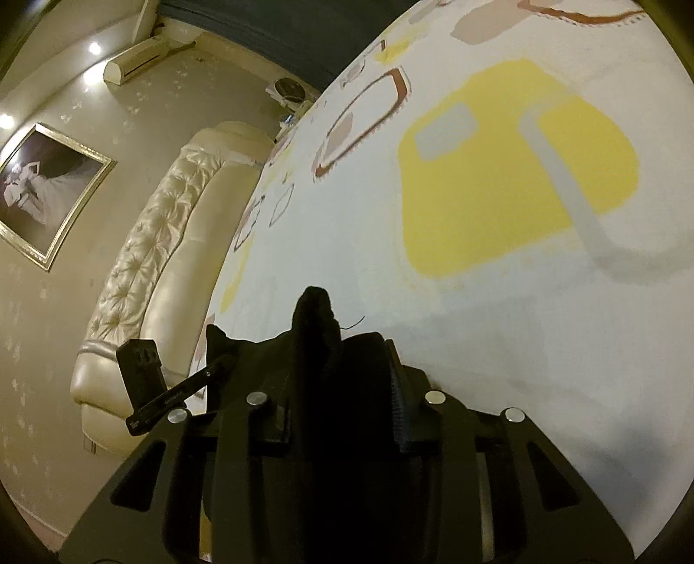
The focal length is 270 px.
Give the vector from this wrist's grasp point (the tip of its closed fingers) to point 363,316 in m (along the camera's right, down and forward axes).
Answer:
(0.012, -0.008, 0.074)

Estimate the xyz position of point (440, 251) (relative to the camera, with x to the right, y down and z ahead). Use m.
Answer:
(0.061, -0.018, 0.165)

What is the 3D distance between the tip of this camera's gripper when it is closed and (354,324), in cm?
7.9

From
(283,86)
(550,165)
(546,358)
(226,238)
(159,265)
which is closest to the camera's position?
(546,358)

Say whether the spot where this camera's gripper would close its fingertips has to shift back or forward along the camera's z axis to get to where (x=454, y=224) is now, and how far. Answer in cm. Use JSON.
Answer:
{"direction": "forward", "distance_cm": 3.3}

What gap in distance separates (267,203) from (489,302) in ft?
2.695

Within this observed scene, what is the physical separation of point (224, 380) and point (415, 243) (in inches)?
9.80

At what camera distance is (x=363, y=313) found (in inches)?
8.09

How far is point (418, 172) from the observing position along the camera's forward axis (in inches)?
8.53

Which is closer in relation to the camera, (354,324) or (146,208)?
(354,324)

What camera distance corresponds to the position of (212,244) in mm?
1171

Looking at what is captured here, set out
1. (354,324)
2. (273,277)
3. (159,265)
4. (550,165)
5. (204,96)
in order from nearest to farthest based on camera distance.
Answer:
(550,165) → (354,324) → (273,277) → (159,265) → (204,96)

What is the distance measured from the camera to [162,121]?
1.473 m

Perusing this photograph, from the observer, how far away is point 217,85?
189.8 centimetres

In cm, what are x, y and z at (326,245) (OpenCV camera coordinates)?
(-2.4, -3.9, 31.1)

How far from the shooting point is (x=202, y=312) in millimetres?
1042

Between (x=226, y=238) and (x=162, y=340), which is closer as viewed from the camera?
(x=162, y=340)

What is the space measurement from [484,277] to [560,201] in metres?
0.062

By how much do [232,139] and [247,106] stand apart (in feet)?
3.056

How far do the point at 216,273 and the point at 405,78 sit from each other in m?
1.101

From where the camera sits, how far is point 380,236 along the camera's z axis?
229 mm

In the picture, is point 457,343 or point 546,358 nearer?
point 546,358

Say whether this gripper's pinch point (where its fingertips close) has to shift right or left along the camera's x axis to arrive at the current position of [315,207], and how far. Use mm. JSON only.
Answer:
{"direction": "left", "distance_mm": 49}

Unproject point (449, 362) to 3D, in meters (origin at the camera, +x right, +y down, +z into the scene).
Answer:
(0.054, 0.044, 0.128)

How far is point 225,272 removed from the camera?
100.8 centimetres

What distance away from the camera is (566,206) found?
0.322 feet

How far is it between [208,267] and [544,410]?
4.178ft
